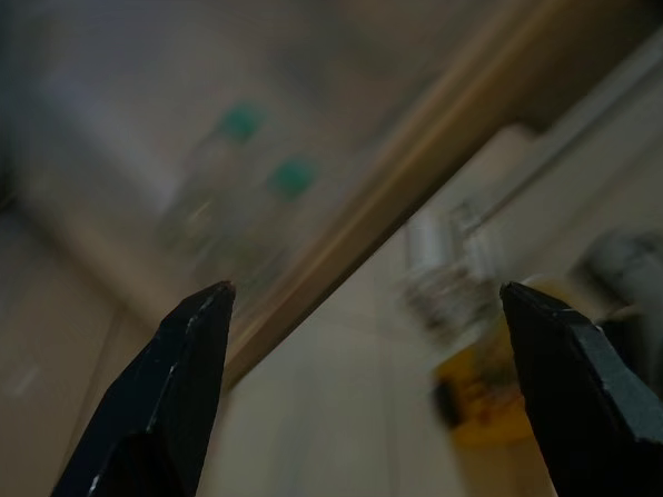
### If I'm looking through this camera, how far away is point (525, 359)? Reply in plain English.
Measured from the camera, point (525, 359) is 0.097 m away.

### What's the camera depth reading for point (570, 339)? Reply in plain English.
The camera is separated from point (570, 339) by 0.080 m.

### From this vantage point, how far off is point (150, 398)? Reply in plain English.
The image puts point (150, 398) at a depth of 0.068 m.

